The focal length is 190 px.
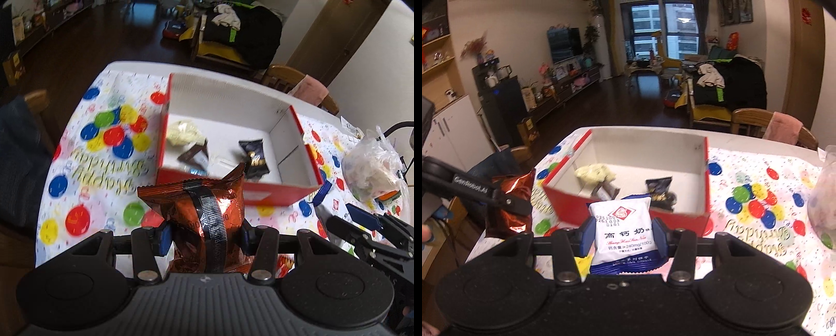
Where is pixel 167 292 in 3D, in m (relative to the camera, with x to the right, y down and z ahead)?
(-0.012, 0.038, 0.052)

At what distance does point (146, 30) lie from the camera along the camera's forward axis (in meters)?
2.062

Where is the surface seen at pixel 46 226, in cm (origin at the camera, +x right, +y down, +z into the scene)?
(-25.5, 8.7, 22.4)

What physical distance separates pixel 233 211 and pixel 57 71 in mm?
2104

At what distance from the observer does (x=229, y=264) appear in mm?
119

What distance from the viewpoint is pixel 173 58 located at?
180.5cm

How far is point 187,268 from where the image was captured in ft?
0.393

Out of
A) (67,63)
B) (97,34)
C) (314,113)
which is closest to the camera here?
(314,113)

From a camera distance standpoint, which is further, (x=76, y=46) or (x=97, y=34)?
(x=97, y=34)

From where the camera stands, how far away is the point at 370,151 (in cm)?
42.2

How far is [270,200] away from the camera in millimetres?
330

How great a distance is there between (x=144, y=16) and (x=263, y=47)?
7.515ft

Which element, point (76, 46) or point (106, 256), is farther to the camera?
point (76, 46)

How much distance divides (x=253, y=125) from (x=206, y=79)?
0.174 m

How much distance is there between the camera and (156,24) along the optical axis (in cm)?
225.2

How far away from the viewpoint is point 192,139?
0.329 m

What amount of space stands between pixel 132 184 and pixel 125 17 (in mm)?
3431

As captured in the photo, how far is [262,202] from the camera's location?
0.341 metres

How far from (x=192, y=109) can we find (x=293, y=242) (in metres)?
0.367

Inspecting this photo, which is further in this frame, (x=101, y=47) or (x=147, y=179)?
(x=101, y=47)

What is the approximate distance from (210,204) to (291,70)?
90.5cm

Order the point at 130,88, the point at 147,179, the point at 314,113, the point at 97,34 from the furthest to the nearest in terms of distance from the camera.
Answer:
1. the point at 97,34
2. the point at 314,113
3. the point at 130,88
4. the point at 147,179

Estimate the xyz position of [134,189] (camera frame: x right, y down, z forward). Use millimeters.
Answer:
(-117, 28, 306)
